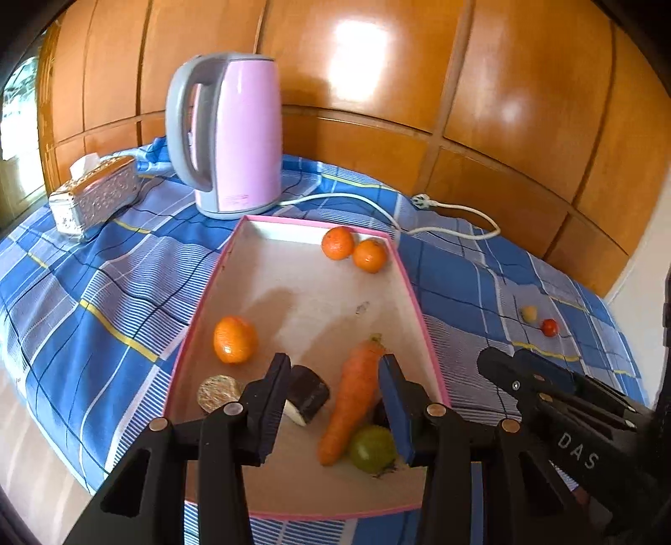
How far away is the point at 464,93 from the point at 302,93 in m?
0.316

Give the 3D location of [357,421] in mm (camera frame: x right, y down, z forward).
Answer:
(15, 82, 149)

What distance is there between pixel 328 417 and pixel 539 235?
62.7 centimetres

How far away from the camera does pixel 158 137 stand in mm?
469

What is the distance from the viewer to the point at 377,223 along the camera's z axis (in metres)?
0.360

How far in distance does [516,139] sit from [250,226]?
52.8cm

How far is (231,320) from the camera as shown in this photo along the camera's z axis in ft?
0.583

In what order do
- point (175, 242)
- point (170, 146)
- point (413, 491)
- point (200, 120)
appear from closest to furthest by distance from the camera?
1. point (413, 491)
2. point (170, 146)
3. point (200, 120)
4. point (175, 242)

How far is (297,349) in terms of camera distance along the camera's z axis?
0.207 metres

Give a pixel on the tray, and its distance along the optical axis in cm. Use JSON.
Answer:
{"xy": [406, 287], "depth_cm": 25.3}

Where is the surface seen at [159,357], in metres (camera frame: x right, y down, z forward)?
(-0.141, 0.053, 0.170)

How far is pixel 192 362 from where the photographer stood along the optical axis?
0.534 feet

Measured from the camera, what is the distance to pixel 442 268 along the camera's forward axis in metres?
0.334

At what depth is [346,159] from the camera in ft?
1.553

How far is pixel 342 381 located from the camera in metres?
0.173

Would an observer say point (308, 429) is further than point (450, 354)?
No

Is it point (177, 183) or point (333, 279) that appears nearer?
point (333, 279)

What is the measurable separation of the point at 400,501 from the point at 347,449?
57 millimetres
